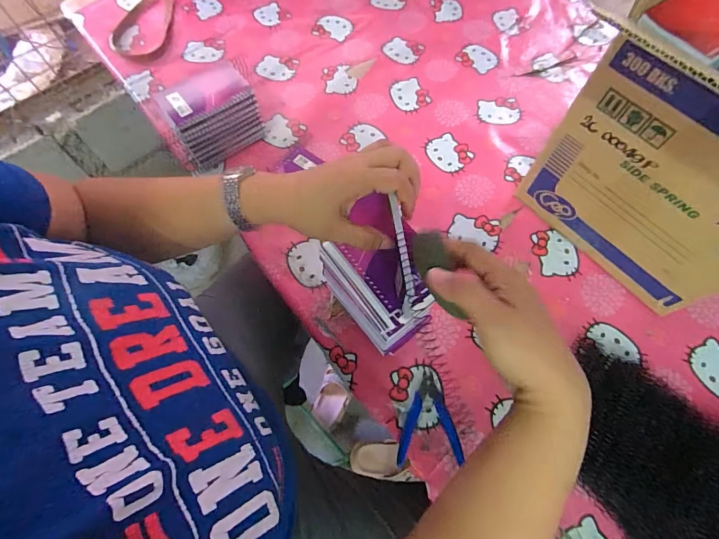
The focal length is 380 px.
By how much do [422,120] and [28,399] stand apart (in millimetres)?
681

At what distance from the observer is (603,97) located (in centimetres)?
42.9

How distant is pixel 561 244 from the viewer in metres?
0.600

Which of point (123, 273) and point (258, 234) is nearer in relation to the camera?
point (123, 273)

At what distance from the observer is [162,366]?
25.6cm

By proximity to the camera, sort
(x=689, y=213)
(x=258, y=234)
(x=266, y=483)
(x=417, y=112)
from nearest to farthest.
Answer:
(x=266, y=483), (x=689, y=213), (x=258, y=234), (x=417, y=112)

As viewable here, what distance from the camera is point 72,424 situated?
19.6cm

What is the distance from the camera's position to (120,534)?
0.564 feet

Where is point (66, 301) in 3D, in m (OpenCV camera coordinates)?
(-0.177, 0.020, 0.228)

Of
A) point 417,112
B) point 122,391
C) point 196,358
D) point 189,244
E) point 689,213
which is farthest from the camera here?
point 417,112

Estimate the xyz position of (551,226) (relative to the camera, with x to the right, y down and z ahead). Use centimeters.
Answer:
(30.6, -6.8, 60.2)

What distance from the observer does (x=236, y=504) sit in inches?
8.99

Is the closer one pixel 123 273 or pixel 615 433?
pixel 123 273

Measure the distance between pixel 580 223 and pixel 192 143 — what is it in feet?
2.005

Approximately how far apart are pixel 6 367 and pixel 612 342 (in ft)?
2.109

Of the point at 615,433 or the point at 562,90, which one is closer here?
the point at 615,433

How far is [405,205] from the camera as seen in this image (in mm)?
339

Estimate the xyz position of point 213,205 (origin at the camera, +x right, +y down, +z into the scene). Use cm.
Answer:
(-14.1, -6.1, 36.3)

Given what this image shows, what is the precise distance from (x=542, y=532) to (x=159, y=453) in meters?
0.234

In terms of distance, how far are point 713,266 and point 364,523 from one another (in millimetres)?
508

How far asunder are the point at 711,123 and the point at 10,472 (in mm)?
580

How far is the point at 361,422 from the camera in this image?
43.92 inches

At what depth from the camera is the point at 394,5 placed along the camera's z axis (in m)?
0.837
